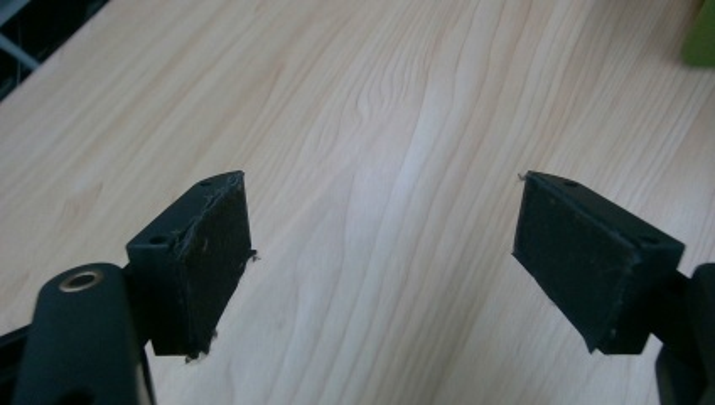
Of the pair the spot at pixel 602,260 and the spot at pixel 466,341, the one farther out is the spot at pixel 466,341.
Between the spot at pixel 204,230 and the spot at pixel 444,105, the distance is 16.3 cm.
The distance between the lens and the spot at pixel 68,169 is 26.1 cm.
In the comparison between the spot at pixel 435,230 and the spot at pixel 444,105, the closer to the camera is the spot at pixel 435,230.
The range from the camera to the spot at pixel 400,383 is 15.1 cm.
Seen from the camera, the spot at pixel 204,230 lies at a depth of 7.8 cm.
